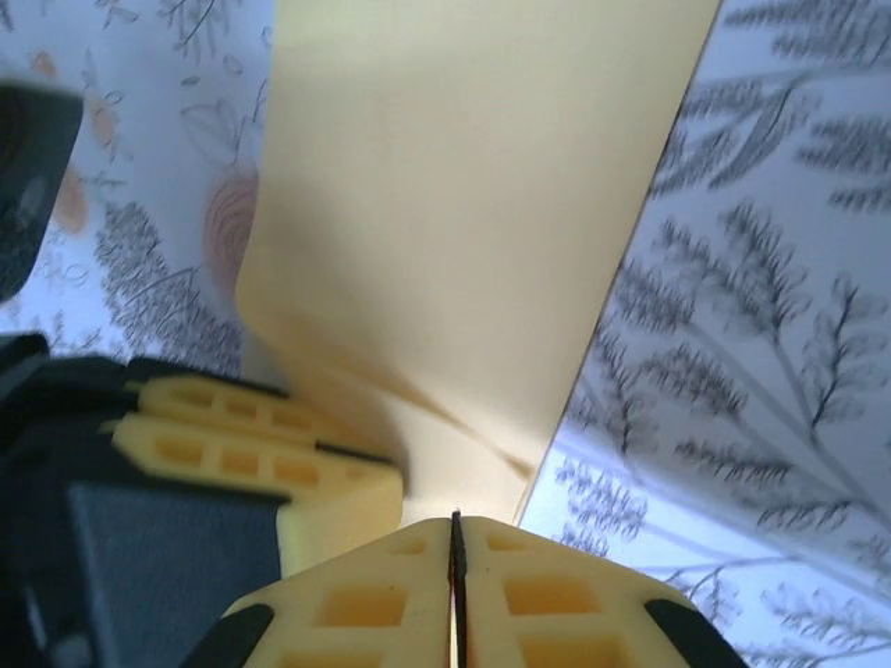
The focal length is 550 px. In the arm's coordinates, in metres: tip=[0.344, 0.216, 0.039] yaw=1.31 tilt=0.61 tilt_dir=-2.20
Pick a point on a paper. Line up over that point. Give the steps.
Paper: at (474, 209)
Where the gripper would land: (528, 472)
Offset right in the picture ~ -0.012 m
Offset up in the picture ~ 0.055 m
Picture right, in the arm's axes = (cos(yaw), sin(yaw)) = (cos(1.31), sin(1.31)) = (0.258, 0.966)
Picture up, in the arm's axes = (-sin(yaw), cos(yaw)) = (-0.966, 0.258)
Move = offset right * picture right + offset up * picture up = -0.012 * (0.258, 0.966) + 0.055 * (-0.966, 0.258) = (-0.056, 0.003) m
Target = tip + move = (0.344, 0.216) + (-0.056, 0.003) = (0.288, 0.219) m
Length of the move = sqrt((-0.056)**2 + 0.003**2) = 0.056 m
Lined up before the move (within 0.02 m)? 0.056 >= 0.02, so no
